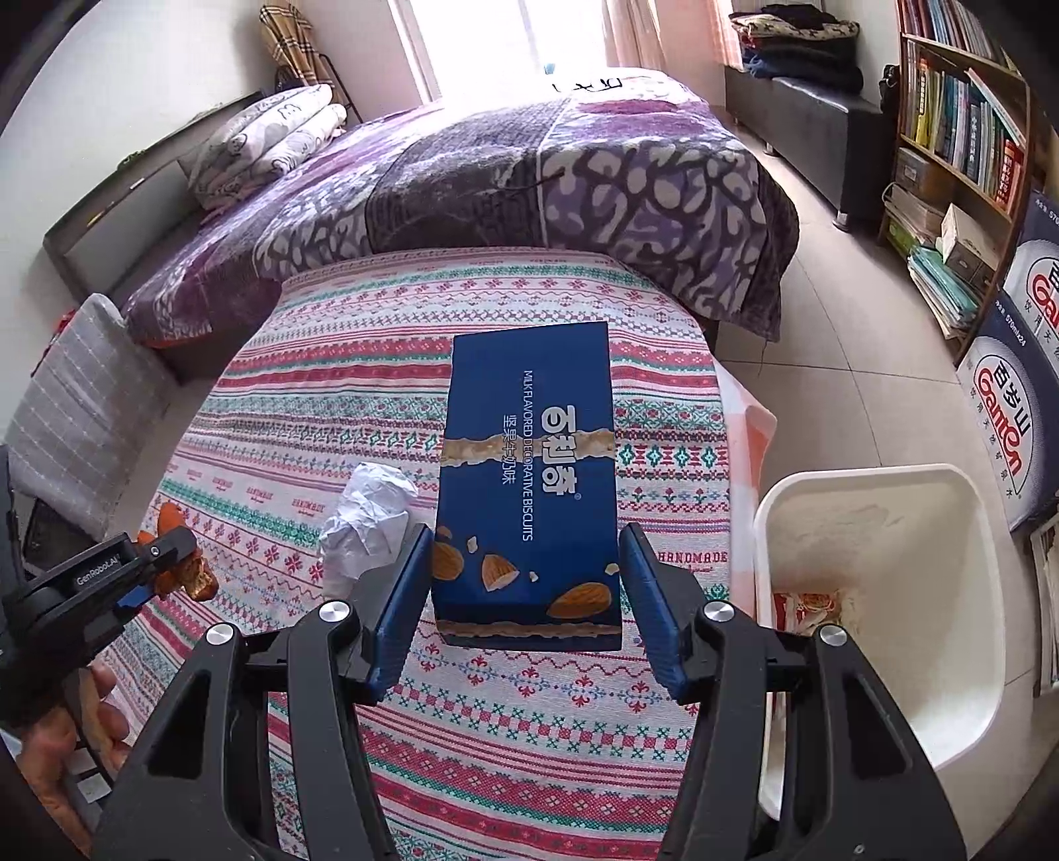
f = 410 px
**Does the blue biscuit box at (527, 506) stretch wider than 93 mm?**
no

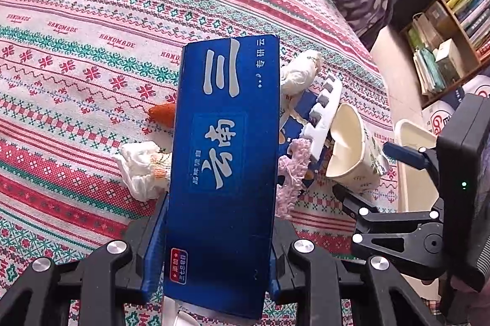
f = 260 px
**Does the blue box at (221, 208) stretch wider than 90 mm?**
no

